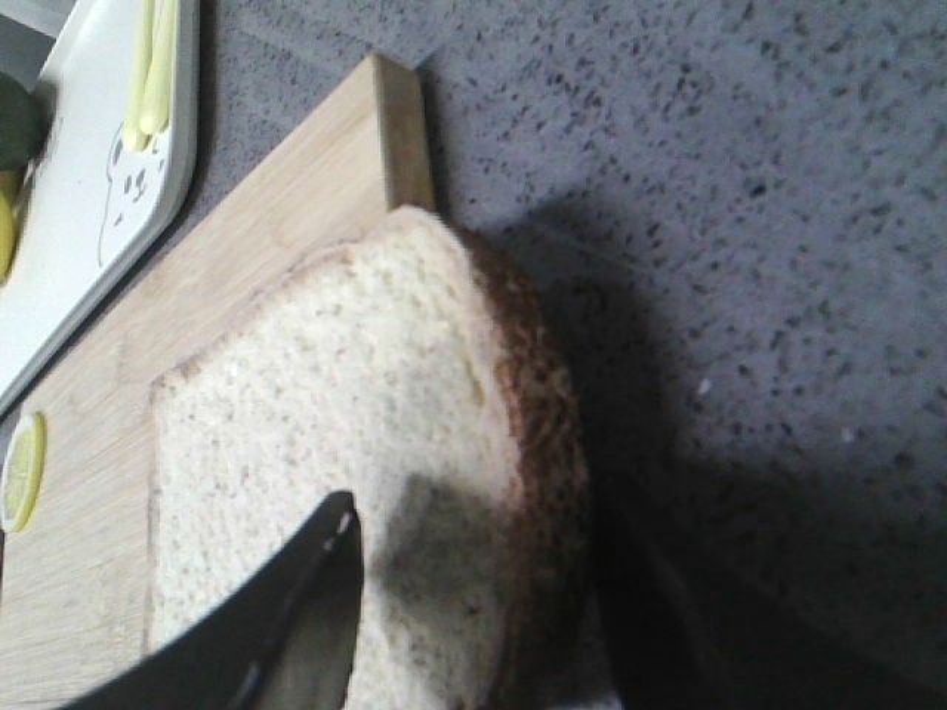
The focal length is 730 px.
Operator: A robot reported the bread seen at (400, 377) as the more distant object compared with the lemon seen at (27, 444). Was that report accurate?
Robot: no
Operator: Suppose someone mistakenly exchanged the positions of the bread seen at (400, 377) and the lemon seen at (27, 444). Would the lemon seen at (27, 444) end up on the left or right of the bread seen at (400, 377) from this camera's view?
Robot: right
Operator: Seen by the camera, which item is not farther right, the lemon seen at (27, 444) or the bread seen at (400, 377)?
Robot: the lemon
